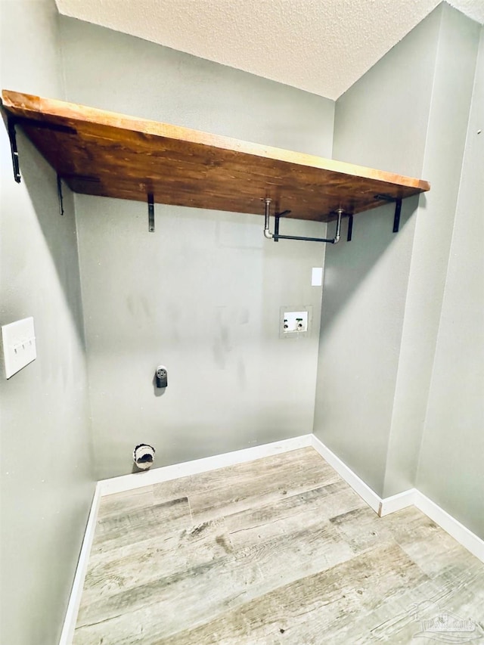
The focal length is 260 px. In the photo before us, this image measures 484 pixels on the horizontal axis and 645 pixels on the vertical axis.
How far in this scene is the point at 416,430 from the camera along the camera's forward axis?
1495mm

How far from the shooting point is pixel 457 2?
3.70ft

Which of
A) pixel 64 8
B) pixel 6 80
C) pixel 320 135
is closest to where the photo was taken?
pixel 6 80

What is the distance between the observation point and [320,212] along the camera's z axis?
1607 mm

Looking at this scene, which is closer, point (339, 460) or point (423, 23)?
point (423, 23)

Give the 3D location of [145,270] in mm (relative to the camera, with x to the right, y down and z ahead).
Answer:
(-553, -299, 1471)

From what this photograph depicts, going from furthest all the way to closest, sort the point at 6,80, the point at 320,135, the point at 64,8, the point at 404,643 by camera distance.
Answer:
the point at 320,135
the point at 64,8
the point at 404,643
the point at 6,80

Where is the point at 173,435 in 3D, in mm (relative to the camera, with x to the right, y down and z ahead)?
(-450, 745, 1685)

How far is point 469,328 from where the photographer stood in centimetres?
128

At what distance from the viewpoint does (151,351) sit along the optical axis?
1.56 m

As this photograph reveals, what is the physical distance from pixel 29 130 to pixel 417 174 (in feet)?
5.12

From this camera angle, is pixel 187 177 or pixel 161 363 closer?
pixel 187 177

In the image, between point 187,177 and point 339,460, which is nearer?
point 187,177

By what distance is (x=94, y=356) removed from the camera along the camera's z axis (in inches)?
57.3

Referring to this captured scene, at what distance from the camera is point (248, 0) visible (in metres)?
1.11

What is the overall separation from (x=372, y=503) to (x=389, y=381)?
0.77 metres

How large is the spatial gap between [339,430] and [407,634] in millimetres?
930

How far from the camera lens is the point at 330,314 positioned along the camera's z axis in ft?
6.11

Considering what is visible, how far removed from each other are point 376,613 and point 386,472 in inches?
23.6

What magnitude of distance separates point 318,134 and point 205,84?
30.2 inches

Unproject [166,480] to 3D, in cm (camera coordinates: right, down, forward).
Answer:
(-50, 106, 171)

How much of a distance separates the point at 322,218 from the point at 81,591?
232 centimetres

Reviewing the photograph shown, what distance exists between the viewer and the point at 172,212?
1.47 m
